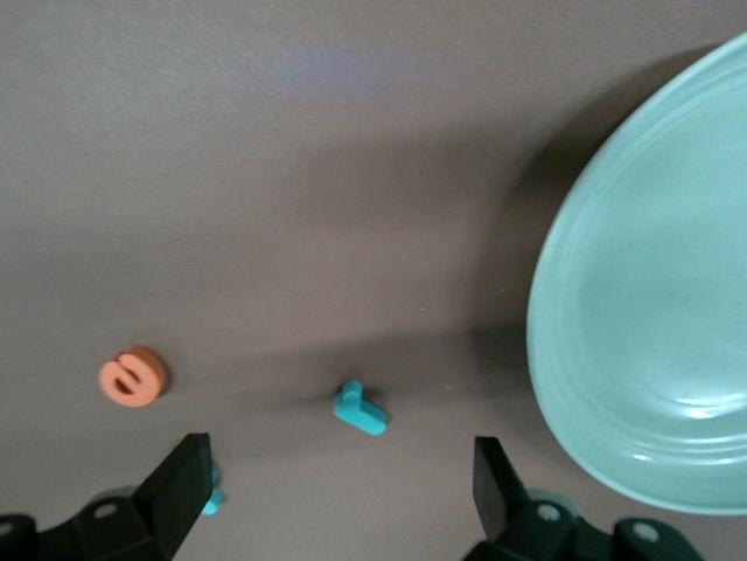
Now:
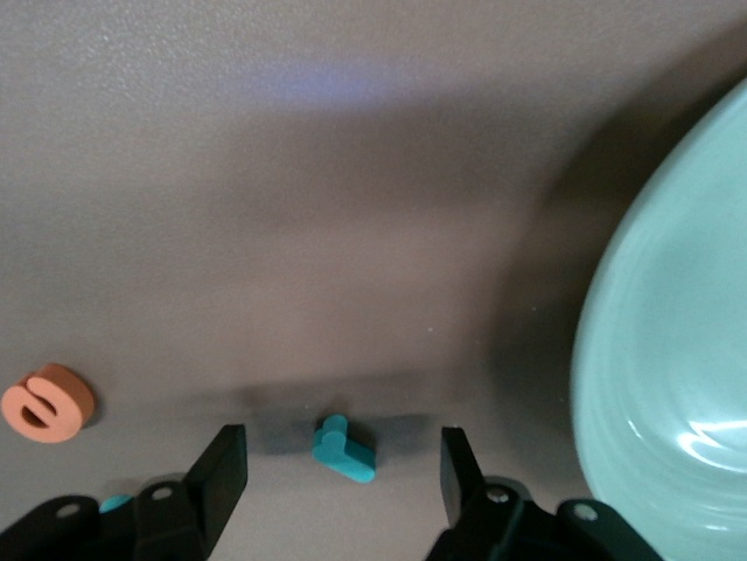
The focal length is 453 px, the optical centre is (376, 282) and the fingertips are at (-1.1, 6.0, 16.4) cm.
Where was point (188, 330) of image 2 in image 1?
[239, 314]
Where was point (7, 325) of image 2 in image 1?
[104, 315]
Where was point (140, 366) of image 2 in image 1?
[202, 345]
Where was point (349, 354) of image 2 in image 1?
[362, 331]
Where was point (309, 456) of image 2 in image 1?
[332, 413]
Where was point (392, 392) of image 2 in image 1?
[396, 360]
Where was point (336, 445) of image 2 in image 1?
[353, 405]
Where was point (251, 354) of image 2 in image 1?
[287, 332]
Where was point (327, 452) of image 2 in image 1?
[346, 410]
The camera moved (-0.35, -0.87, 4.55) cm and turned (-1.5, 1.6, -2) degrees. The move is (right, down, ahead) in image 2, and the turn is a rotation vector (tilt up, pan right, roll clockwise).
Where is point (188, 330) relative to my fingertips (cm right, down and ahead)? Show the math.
Same point in image 1: (239, 314)
Lens distortion: small
Corrected for the turn = (239, 314) rotated by (1.5, -1.6, 2) degrees = (224, 297)
Disparity in x = 224 − 188 = 36 px
Pixels from centre = 224 − 376 = -152 px
Depth = (focal length × move right − pixels from centre × move ahead) ÷ disparity = (453 × (-0.35) − (-152) × 4.55) ÷ 36 = (-158.55 − (-691.6)) ÷ 36 = 533.05 ÷ 36 = 14.8 cm
Right of the camera = (x − centre x) × depth ÷ focal length = (188 − 376) × 14.8 ÷ 453 = -6.1 cm
Down from the camera = (y − centre y) × depth ÷ focal length = (330 − 282) × 14.8 ÷ 453 = 1.6 cm
From the fingertips = (right, down, depth) − fingertips = (-6.1, 1.6, 14.8) − (-1.1, 6.0, 16.4) = (-5.0, -4.4, -1.6) cm
Between the fingers? no
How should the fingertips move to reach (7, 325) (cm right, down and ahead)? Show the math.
Same point in image 1: (104, 315)
Lens distortion: small
Corrected for the turn = (104, 315) rotated by (1.5, -1.6, 2) degrees = (86, 294)
Disparity in x = 86 − 7 = 79 px
Pixels from centre = 86 − 376 = -290 px
Depth = (focal length × move right − pixels from centre × move ahead) ÷ disparity = (453 × (-0.35) − (-290) × 4.55) ÷ 79 = (-158.55 − (-1319.5)) ÷ 79 = 1160.95 ÷ 79 = 14.7 cm
Right of the camera = (x − centre x) × depth ÷ focal length = (7 − 376) × 14.7 ÷ 453 = -12.0 cm
Down from the camera = (y − centre y) × depth ÷ focal length = (325 − 282) × 14.7 ÷ 453 = 1.4 cm
From the fingertips = (right, down, depth) − fingertips = (-12.0, 1.4, 14.7) − (-1.1, 6.0, 16.4) = (-10.9, -4.6, -1.7) cm
Between the fingers? no
